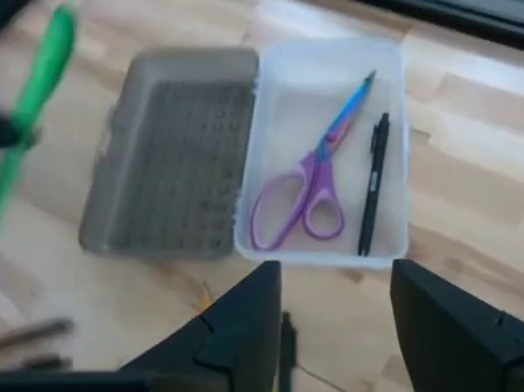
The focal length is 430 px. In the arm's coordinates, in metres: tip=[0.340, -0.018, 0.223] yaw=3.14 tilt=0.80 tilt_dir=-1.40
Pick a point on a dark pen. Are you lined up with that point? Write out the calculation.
Dark pen: at (373, 182)
Where the gripper would land if it went straight down: (377, 367)
Offset right in the picture ≈ 0.007 m
Offset up in the picture ≈ 0.148 m
Picture right, in the arm's axes = (cos(yaw), sin(yaw)) = (cos(3.14), sin(3.14)) = (-1.000, 0.002)
Picture up, in the arm's axes = (-sin(yaw), cos(yaw)) = (-0.002, -1.000)
Move = offset right · picture right + offset up · picture up = 0.007 · (-1.000, 0.002) + 0.148 · (-0.002, -1.000) = (-0.007, -0.148) m
Goal = tip + move = (0.340, -0.018) + (-0.007, -0.148) = (0.333, -0.166) m
Length of the move = √((-0.007)² + (-0.148)²) = 0.148 m
Lined up (within 0.02 m)? 0.148 ≥ 0.02, so no
